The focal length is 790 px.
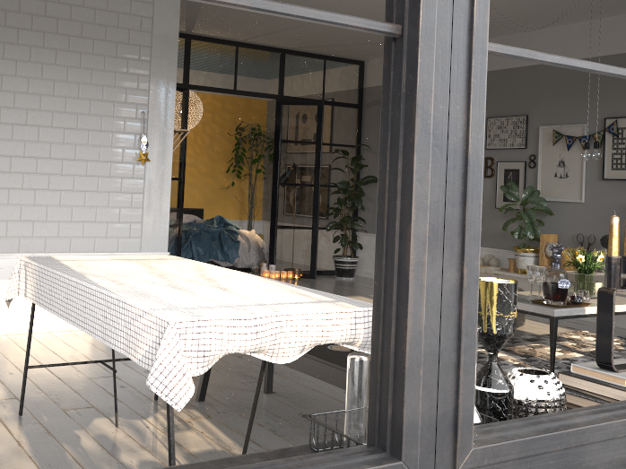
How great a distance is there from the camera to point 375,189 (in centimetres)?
1082

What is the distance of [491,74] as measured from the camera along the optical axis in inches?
354

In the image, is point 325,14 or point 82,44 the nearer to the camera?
point 325,14

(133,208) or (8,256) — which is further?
(133,208)

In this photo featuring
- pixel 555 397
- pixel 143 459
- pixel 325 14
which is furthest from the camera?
pixel 143 459

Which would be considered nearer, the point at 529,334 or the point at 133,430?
the point at 133,430

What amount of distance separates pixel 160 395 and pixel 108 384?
2.49m

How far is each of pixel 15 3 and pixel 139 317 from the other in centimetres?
411

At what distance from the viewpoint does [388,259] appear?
1.03 metres

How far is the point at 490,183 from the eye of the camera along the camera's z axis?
9048 mm

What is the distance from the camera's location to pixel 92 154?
6.19m

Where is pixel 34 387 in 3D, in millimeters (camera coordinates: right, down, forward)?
(-1554, 850, 4509)

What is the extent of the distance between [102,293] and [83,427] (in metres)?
1.26

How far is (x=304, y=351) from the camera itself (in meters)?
2.66

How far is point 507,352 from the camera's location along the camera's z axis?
19.9 feet

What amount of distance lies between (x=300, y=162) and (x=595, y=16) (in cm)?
411

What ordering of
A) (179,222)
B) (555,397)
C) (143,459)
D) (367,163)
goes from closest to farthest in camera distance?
(555,397)
(143,459)
(179,222)
(367,163)

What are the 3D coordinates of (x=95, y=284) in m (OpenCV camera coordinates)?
(-0.82, 0.19, 3.02)

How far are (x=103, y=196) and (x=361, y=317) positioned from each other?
13.2 ft

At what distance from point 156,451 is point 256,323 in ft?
4.48

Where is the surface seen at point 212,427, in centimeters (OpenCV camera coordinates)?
(-49, 93, 396)

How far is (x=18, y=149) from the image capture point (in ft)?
19.3

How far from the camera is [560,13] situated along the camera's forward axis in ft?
25.1
